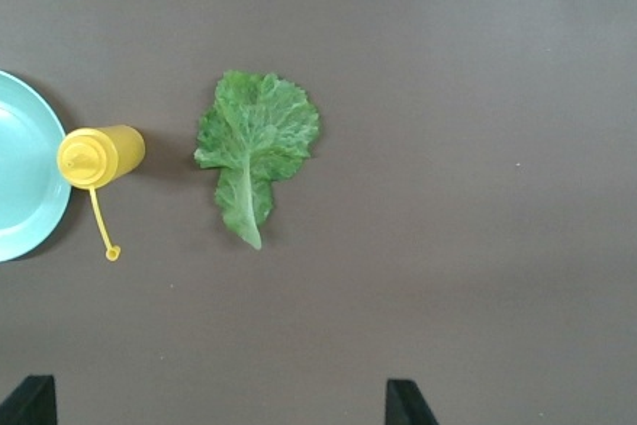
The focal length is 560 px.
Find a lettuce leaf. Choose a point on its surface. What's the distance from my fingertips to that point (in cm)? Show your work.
Where the fingertips would meet: pixel (226, 392), depth ~ 16.4 cm
Lettuce leaf: pixel (256, 145), depth ~ 55.1 cm
Forward = object depth - fingertip depth = 55.1 - 16.4 = 38.7 cm
Right of the fingertips ~ 0.3 cm
Down from the fingertips ~ -10.1 cm
Distance = sqrt(forward**2 + right**2 + down**2) = sqrt(38.7**2 + 0.3**2 + (-10.1)**2) = 40.0 cm
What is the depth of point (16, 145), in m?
0.57
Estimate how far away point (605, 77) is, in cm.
56.2
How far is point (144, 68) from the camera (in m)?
0.56
